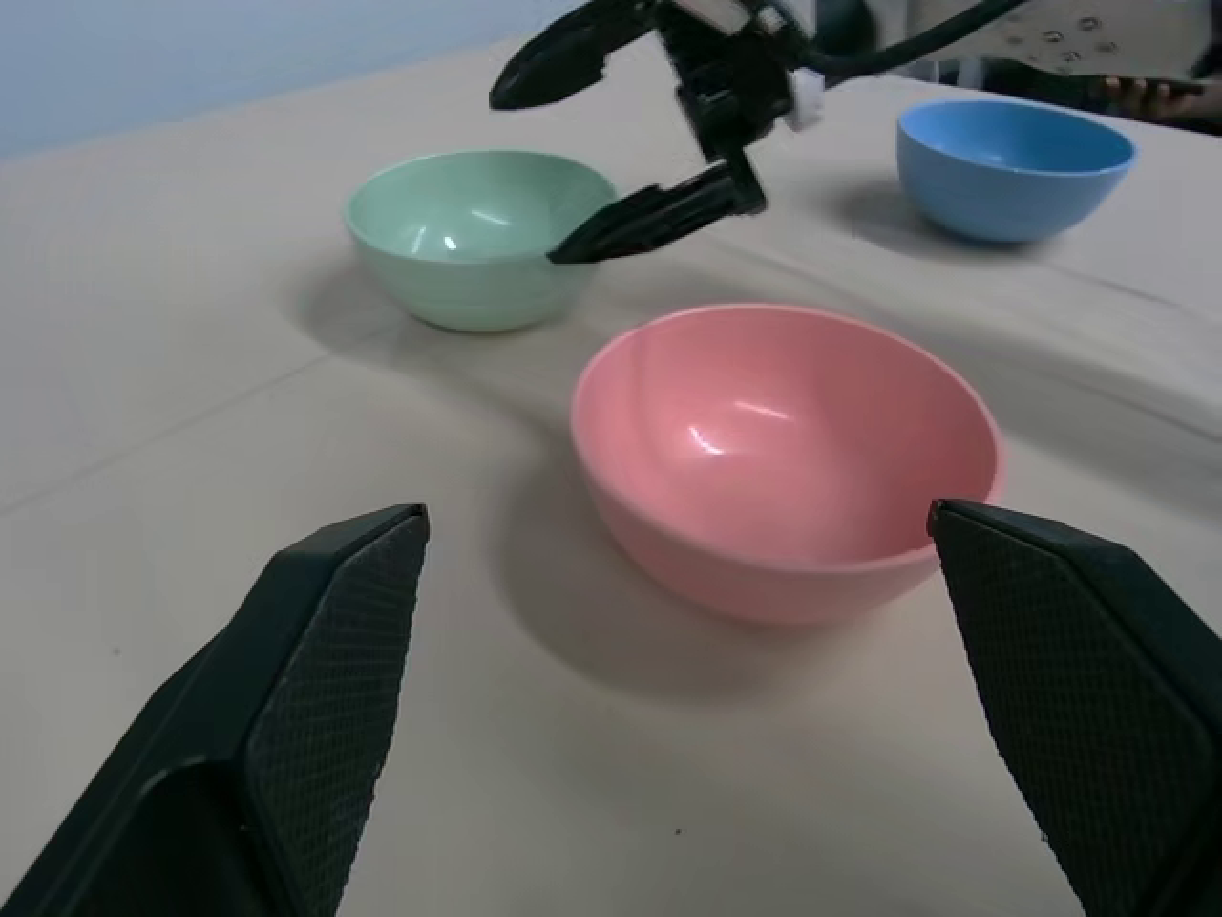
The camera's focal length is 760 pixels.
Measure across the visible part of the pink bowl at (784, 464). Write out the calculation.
Real span ≈ 12.3 cm
Opposite edges: (583, 464), (1001, 464)
Span in pixels = 1001 - 583 = 418 px
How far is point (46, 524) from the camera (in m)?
0.267
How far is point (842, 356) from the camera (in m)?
0.276
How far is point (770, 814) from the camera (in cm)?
18.7
